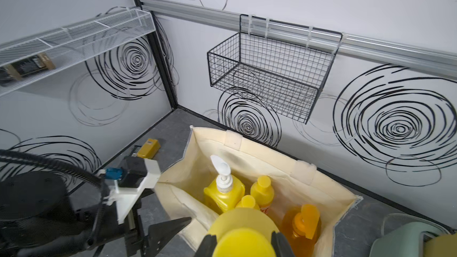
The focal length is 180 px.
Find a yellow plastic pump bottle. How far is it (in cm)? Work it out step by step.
Position in the image: (224, 192)
Edge pixels: (211, 183), (244, 190)
Size in the image = √((244 - 211)² + (190 - 183)²) = 34 px
Physical size ≈ 7.5 cm
Distance from the camera = focal length × physical size / size in the image = 180 × 7.5 / 34 = 39.7 cm
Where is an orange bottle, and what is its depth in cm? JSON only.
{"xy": [300, 229], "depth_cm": 32.0}
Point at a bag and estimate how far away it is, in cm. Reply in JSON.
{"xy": [301, 186], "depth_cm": 34.9}
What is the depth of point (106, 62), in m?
0.626
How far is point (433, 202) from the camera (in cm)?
54.2
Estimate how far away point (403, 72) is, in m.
0.402
